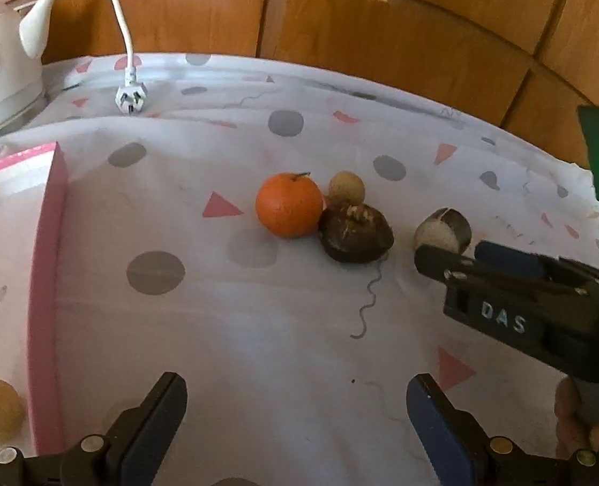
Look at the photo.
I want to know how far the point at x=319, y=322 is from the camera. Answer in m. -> 0.16m
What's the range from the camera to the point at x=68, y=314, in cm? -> 13cm
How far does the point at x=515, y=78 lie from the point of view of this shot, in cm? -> 38cm
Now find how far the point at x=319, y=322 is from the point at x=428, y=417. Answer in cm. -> 8cm
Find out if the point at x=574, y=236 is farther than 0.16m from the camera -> yes
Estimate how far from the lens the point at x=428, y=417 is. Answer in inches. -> 3in
